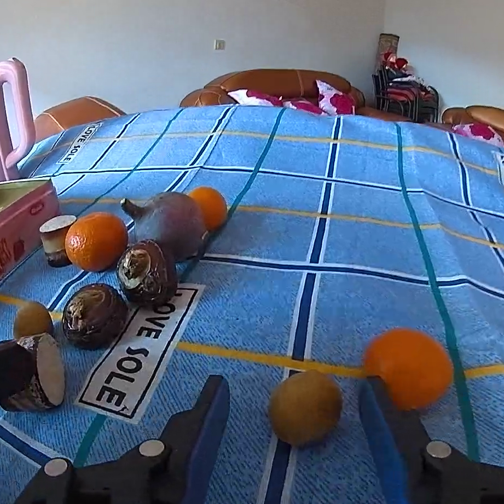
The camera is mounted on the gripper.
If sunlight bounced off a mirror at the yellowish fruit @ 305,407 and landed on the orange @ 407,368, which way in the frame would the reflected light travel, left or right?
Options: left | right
right

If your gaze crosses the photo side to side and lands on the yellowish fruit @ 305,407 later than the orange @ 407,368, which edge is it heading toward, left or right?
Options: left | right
left

